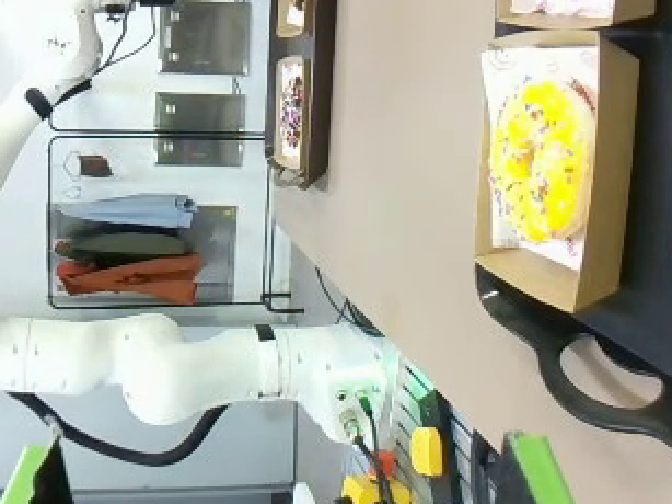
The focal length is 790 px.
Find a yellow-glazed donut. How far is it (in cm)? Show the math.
Location: (541, 130)
Endpoints: (541, 79), (541, 242)
Size in the image = 242 - 79 = 163 px
Physical size ~ 9.2 cm
Distance from the camera = focal length * physical size / size in the image = 790 * 9.2 / 163 = 44.6 cm
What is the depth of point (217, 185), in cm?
450.3
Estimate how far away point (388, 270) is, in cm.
77.6
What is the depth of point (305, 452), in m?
4.621
